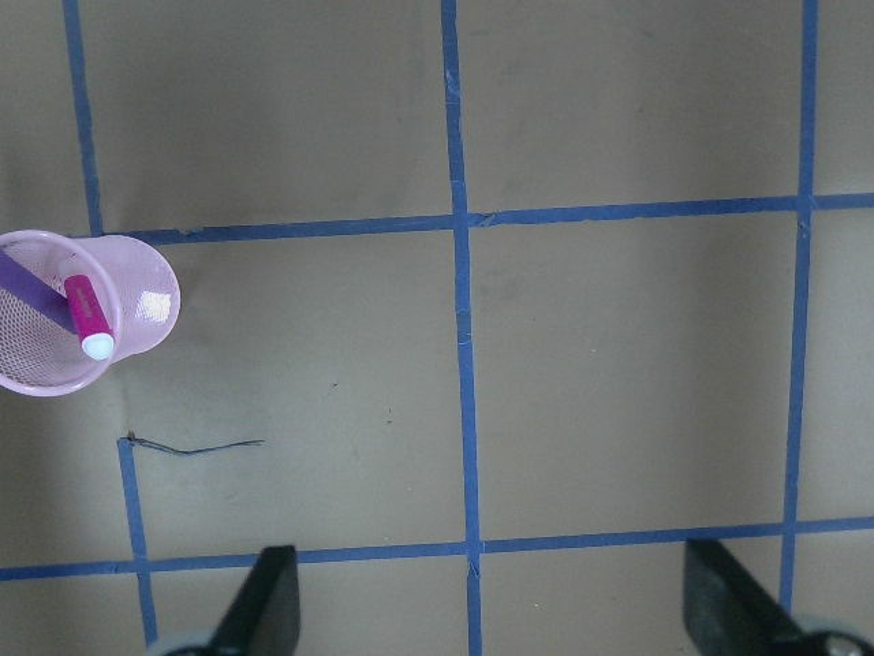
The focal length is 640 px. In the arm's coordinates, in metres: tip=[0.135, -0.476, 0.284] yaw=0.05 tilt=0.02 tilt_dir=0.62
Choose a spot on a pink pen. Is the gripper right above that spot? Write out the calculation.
Pink pen: at (96, 335)
Where the gripper would land: (450, 368)
Gap right in the image ≈ -0.185 m
Gap up in the image ≈ 0.042 m
Image right, in the arm's axes = (cos(yaw), sin(yaw)) = (cos(0.05), sin(0.05)) = (0.999, 0.050)
Image up, in the arm's axes = (-sin(yaw), cos(yaw)) = (-0.050, 0.999)
Move = gap right × image right + gap up × image up = -0.185 × (0.999, 0.050) + 0.042 × (-0.050, 0.999) = (-0.187, 0.033) m
Target = tip + move = (0.135, -0.476) + (-0.187, 0.033) = (-0.052, -0.443) m
Distance to move = √((-0.187)² + 0.033²) = 0.190 m
Lined up (within 0.02 m)? 0.190 ≥ 0.02, so no
